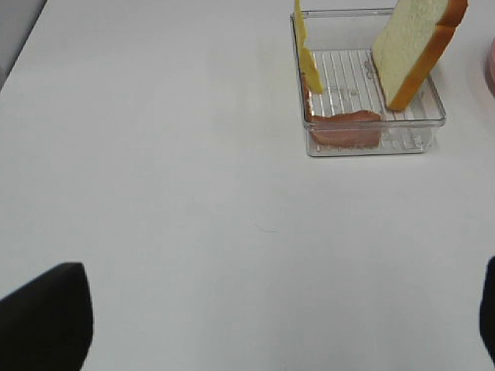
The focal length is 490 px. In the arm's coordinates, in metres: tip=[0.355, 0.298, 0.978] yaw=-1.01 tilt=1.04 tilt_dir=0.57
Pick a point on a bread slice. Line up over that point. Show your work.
Bread slice: pixel (429, 12)
Going straight down, the gripper lands: below the picture
Offset right in the picture ≈ 0.137 m
Offset up in the picture ≈ 0.354 m
Picture right, in the arm's axes = (cos(yaw), sin(yaw)) = (cos(-1.01), sin(-1.01)) = (0.532, -0.847)
Picture up, in the arm's axes = (-sin(yaw), cos(yaw)) = (0.847, 0.532)
Move = offset right · picture right + offset up · picture up = 0.137 · (0.532, -0.847) + 0.354 · (0.847, 0.532) = (0.373, 0.072) m
Target = tip + move = (0.355, 0.298) + (0.373, 0.072) = (0.728, 0.370) m
Length of the move = √(0.373² + 0.072²) = 0.380 m
Lined up before the move (within 0.02 m)? 0.380 ≥ 0.02, so no
